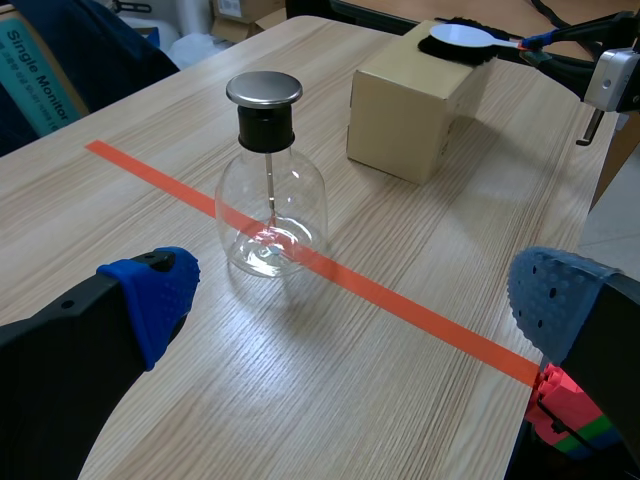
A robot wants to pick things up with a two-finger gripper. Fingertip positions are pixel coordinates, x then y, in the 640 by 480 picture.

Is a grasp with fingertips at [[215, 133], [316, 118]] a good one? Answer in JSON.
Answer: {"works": true}

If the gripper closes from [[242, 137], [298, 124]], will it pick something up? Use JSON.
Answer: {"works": false, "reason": "too_narrow"}

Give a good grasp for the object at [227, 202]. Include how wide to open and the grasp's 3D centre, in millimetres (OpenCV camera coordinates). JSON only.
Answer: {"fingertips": [[221, 119], [308, 145]], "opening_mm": 71, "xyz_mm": [-41, -81, 271]}

